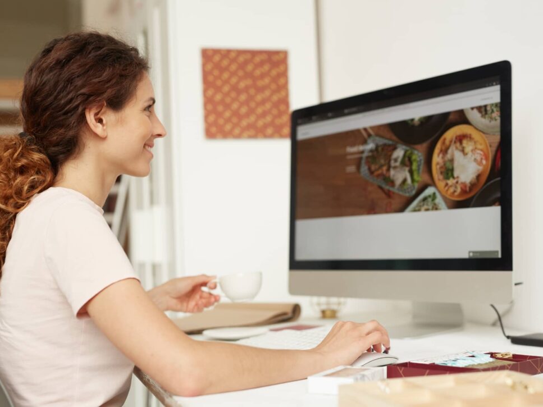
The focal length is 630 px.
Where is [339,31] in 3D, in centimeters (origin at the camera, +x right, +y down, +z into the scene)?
(22, -57, 207)

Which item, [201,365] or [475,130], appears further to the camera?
[475,130]

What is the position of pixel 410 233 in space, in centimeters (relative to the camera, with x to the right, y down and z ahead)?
(28, 6, 126)

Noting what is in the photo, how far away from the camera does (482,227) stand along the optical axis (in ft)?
3.74

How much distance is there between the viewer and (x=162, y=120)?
7.51 feet

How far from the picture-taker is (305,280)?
58.2 inches

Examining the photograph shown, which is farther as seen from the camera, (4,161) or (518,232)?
(518,232)

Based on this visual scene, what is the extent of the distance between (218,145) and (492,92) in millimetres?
1077

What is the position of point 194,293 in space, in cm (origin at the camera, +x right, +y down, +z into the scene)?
(-18, 21, 146)

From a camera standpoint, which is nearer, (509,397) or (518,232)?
(509,397)

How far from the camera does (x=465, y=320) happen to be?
4.88 feet

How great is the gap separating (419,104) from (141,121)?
21.9 inches

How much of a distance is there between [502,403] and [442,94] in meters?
0.75

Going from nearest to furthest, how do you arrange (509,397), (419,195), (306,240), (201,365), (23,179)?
(509,397), (201,365), (23,179), (419,195), (306,240)

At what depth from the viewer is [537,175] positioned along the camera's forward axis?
1.28 meters

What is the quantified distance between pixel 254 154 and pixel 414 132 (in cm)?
87

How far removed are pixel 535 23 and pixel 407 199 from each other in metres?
0.44

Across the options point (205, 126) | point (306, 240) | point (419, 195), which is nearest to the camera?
point (419, 195)

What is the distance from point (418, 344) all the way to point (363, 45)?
107 cm

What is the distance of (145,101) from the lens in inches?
42.7

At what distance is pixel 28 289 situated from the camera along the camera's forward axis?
933mm

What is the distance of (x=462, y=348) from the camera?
3.65 feet

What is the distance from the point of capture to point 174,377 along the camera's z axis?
810mm
